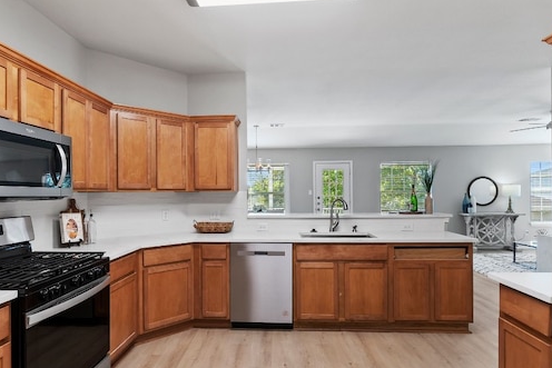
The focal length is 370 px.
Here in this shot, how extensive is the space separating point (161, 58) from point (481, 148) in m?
8.24

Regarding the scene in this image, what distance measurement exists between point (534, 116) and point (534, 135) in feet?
6.76

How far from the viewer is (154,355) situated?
283cm

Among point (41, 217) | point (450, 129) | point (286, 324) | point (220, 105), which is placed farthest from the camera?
point (450, 129)

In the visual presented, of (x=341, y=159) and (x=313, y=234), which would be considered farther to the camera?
(x=341, y=159)

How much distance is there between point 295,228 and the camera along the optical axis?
4.06 metres

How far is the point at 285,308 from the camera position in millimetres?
3413

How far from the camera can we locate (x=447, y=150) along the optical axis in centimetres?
918

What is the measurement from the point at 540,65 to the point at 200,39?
3.57 m

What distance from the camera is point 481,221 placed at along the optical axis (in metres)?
8.66

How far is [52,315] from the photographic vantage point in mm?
1738

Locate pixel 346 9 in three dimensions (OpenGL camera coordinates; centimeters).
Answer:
(52, 128, -280)

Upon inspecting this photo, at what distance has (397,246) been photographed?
3.42 m

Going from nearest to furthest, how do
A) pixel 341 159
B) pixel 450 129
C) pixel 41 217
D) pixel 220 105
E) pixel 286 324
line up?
1. pixel 41 217
2. pixel 286 324
3. pixel 220 105
4. pixel 450 129
5. pixel 341 159

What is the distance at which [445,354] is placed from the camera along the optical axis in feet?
9.65

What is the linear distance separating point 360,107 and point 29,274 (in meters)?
5.23

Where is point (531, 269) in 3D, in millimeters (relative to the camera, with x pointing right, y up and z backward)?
(4283, -1449, -6339)

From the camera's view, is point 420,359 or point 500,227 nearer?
point 420,359

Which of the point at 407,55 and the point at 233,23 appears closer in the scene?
the point at 233,23

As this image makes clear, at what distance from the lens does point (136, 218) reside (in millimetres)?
3711

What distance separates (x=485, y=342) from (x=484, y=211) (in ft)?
22.1

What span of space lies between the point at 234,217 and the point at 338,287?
1.35m

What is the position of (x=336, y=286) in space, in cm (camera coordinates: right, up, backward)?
(56, -95, -342)
